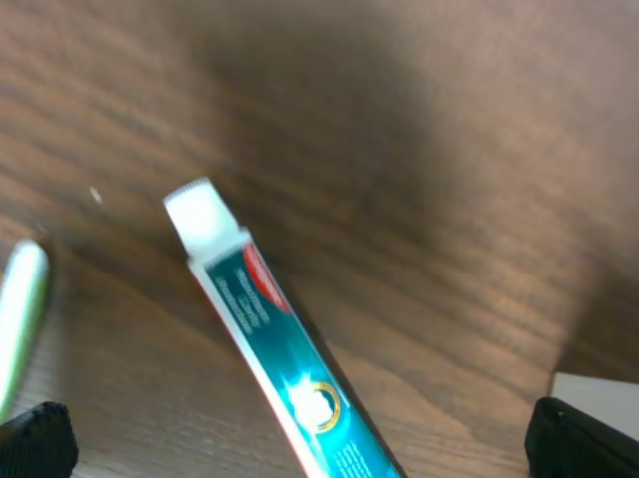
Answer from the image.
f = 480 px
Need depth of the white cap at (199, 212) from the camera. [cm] around 14.2 cm
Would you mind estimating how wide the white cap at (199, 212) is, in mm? around 16 mm
